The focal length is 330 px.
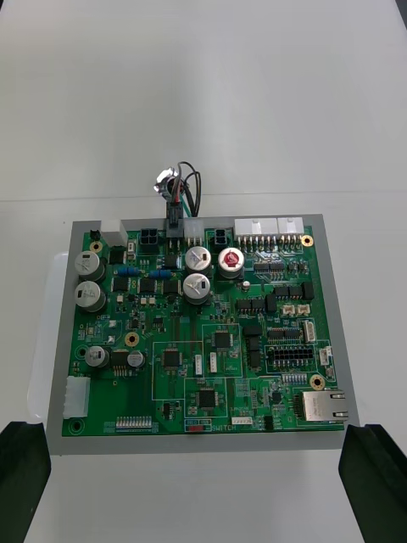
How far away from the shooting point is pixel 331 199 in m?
0.43

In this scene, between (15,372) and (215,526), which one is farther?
(15,372)

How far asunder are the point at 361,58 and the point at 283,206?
33.1 cm

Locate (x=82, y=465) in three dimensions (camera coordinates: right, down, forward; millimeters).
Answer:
(-114, 189, 324)

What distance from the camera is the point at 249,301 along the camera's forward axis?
228mm

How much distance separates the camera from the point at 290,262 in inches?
9.54

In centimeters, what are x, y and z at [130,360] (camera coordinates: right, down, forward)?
(-4.3, 5.5, 21.0)

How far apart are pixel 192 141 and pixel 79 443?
0.40 metres

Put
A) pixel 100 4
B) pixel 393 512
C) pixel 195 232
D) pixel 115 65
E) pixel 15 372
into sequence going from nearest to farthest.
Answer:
pixel 393 512 < pixel 195 232 < pixel 15 372 < pixel 115 65 < pixel 100 4

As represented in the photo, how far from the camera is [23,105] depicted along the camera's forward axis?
0.51 meters

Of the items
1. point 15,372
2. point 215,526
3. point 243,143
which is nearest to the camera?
point 215,526

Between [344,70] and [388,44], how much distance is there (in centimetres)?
10.5

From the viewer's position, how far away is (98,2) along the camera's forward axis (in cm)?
61.4

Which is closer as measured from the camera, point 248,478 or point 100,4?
point 248,478

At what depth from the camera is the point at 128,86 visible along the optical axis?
20.55 inches

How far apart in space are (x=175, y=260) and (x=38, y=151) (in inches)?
13.87

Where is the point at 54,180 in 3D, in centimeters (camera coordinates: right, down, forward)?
(-19.5, -12.5, 45.0)

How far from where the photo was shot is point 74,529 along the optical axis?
0.30m

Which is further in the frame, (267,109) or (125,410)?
(267,109)

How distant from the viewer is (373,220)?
416mm

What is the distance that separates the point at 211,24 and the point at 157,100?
0.685 ft

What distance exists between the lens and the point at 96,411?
8.21 inches

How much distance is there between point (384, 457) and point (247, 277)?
0.16 m
